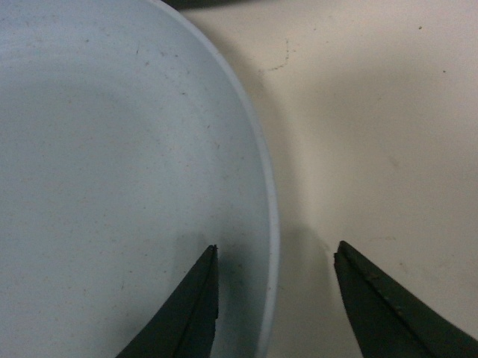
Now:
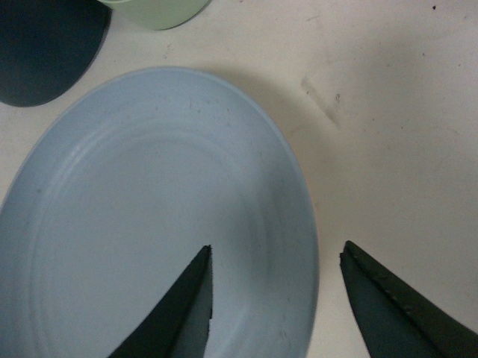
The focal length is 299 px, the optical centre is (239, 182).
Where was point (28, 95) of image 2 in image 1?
out of view
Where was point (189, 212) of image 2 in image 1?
out of view
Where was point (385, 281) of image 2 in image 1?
on the gripper
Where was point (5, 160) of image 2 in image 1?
out of view
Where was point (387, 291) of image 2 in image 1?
on the gripper
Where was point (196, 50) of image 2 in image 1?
out of view
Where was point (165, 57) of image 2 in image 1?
out of view
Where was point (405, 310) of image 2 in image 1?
on the gripper
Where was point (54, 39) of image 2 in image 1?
out of view
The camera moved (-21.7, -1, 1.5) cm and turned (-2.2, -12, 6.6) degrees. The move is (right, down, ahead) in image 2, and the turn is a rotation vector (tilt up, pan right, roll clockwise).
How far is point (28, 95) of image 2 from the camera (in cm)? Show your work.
Same point in image 1: out of view, so can't triangulate
Estimated depth ≈ 26.2 cm
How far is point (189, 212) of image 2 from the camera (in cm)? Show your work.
Same point in image 1: out of view, so can't triangulate
Estimated depth ≈ 18.8 cm
